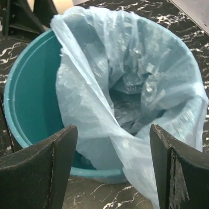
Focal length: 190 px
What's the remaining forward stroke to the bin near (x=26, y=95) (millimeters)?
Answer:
100 mm
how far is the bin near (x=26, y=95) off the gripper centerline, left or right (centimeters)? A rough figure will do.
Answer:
12 cm to the left
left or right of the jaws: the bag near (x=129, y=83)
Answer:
right
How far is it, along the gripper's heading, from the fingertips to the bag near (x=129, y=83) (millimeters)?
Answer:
183 mm
